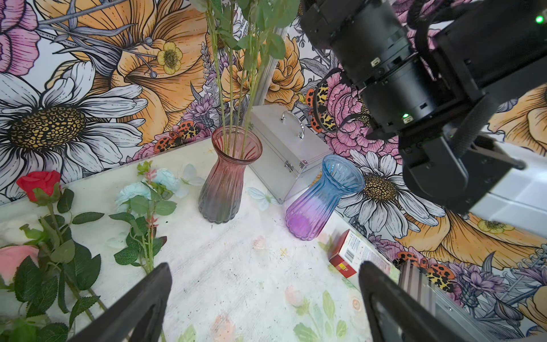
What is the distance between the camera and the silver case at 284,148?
about 20.8 inches

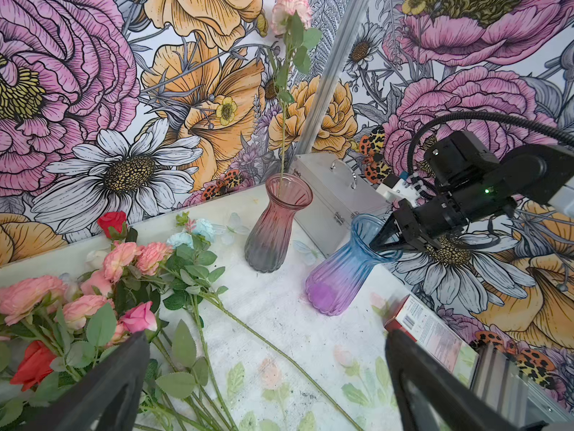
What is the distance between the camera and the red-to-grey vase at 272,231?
about 20.4 inches

